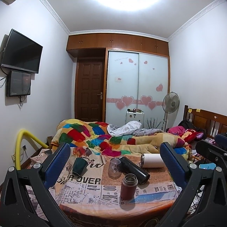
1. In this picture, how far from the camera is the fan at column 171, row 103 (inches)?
73.1
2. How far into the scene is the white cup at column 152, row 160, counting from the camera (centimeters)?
51.2
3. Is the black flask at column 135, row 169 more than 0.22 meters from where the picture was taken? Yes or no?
yes
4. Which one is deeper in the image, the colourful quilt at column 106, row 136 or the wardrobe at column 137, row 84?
wardrobe
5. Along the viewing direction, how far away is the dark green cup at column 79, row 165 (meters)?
0.477
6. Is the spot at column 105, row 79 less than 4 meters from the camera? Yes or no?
yes
